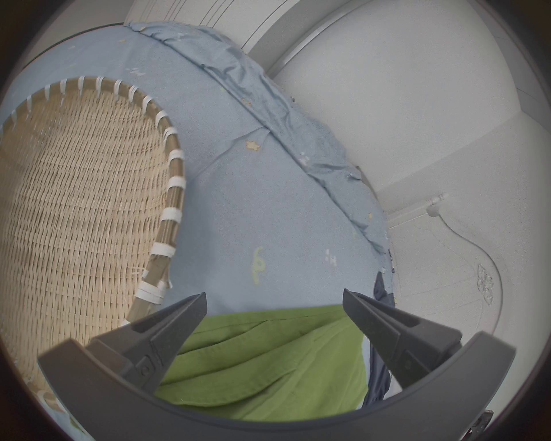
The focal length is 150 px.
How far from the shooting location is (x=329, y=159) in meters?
0.46

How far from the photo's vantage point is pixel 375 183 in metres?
1.39

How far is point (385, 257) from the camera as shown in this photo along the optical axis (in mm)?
724

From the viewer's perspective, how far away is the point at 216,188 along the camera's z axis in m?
0.20

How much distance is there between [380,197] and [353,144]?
2.045 feet

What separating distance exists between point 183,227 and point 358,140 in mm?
1530

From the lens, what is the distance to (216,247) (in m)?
0.17

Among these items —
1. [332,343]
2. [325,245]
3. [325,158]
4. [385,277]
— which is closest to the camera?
[332,343]

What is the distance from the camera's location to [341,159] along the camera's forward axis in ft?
1.75

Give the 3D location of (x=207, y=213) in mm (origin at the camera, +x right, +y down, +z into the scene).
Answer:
(-85, -10, 177)

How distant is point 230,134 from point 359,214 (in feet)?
1.66

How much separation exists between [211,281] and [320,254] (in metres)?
0.23

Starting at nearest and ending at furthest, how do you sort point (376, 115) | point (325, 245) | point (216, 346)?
point (216, 346) < point (325, 245) < point (376, 115)

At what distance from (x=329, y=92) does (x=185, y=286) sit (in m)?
1.51

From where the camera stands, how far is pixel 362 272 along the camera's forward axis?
43.5 centimetres

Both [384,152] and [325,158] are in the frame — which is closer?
[325,158]

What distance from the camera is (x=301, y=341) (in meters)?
0.16

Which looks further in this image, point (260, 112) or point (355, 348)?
point (260, 112)

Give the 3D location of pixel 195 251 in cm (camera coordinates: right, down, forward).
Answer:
(-8.8, 3.4, 15.1)

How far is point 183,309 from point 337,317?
31.1cm

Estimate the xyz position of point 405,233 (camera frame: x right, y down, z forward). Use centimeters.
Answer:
(94.7, 8.9, 85.9)

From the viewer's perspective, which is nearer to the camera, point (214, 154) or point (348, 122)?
point (214, 154)

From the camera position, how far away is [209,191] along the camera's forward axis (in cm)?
19.0
